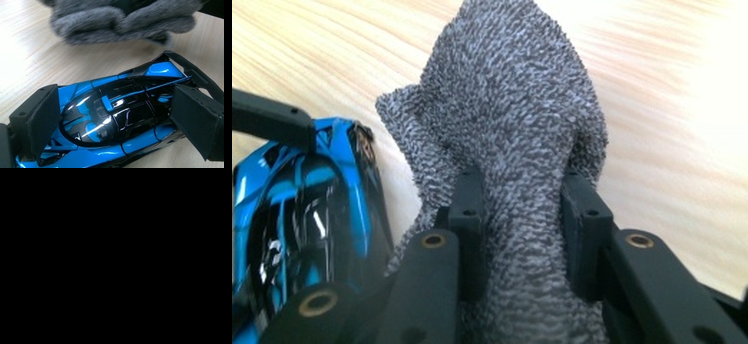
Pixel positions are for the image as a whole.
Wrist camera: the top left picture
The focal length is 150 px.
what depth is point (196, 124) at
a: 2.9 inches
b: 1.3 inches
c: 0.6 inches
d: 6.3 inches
a
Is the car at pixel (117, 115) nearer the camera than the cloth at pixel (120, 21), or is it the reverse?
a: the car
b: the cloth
a
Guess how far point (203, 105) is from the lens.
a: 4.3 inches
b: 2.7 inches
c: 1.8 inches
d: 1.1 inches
b
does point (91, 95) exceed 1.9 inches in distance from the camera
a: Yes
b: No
a
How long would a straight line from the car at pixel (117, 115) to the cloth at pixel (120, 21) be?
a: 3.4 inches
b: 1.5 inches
a
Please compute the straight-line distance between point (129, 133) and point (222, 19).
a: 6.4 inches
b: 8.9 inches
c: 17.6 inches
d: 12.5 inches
d
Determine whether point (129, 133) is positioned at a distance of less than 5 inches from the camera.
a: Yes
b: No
a
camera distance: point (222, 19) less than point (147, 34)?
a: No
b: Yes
a
